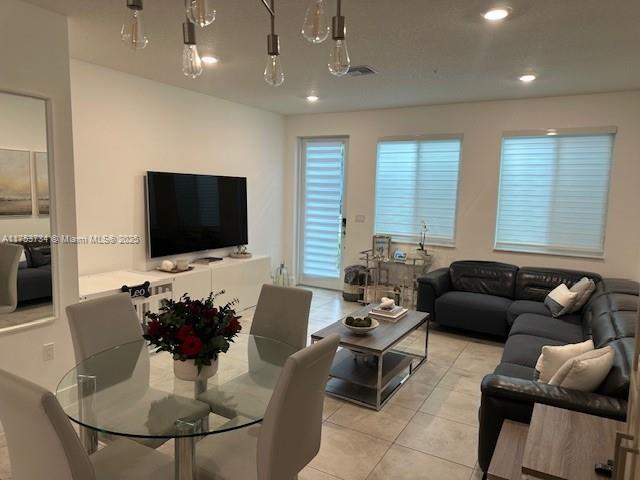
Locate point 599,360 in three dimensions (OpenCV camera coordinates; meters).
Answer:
(1.43, 0.61, 2.20)

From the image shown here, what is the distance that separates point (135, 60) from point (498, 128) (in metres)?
4.05

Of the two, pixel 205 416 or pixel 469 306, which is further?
pixel 469 306

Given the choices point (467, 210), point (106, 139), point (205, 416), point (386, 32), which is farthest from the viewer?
point (467, 210)

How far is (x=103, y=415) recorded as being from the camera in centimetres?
182

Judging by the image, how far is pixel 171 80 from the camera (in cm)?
455

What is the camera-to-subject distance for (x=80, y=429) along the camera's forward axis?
2.25 meters

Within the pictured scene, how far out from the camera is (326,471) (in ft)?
8.10

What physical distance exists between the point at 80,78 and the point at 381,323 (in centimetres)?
345

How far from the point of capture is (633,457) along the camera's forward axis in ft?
3.63

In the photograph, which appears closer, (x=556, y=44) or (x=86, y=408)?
(x=86, y=408)

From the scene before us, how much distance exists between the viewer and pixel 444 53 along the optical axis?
3.49 meters

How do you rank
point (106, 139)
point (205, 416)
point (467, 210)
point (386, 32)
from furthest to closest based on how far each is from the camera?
point (467, 210), point (106, 139), point (386, 32), point (205, 416)

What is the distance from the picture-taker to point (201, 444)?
1943 millimetres

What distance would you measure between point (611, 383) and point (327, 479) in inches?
61.6

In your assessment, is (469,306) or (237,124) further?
(237,124)

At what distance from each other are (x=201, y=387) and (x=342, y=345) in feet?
4.42

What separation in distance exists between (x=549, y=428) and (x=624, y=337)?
1392 mm

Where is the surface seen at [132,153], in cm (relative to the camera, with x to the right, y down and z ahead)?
(-191, -88, 439)

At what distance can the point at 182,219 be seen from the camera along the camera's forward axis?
4859 mm

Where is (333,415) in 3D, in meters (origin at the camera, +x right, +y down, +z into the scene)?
(0.10, 1.26, 3.09)

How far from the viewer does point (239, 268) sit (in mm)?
5270

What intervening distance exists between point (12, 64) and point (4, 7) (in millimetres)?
333
